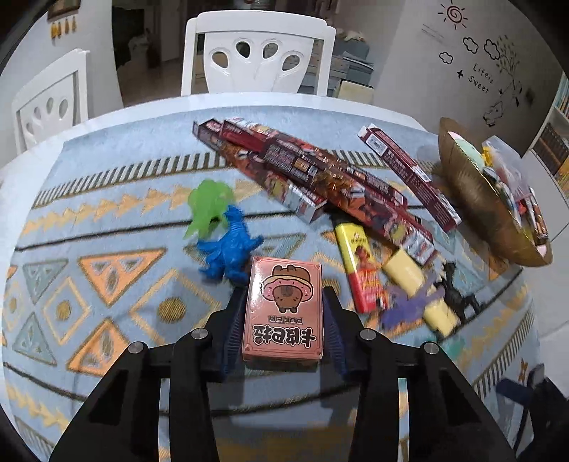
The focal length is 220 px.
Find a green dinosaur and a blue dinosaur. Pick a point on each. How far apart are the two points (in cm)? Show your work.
Green dinosaur: at (210, 208), depth ≈ 14.2 cm
Blue dinosaur: at (229, 247), depth ≈ 12.6 cm
Offset across the image ≈ 3.1 cm
Depth offset = 14.2 - 12.6 = 1.6 cm
Straight-line distance = √(offset across the image² + depth offset²) = √(3.1² + 1.6²) = 3.5 cm
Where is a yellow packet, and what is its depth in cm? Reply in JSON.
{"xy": [359, 259], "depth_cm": 14.3}
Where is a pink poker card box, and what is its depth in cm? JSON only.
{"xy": [285, 306], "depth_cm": 10.4}
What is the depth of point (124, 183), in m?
0.165
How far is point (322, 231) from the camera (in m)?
0.164
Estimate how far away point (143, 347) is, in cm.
6.4
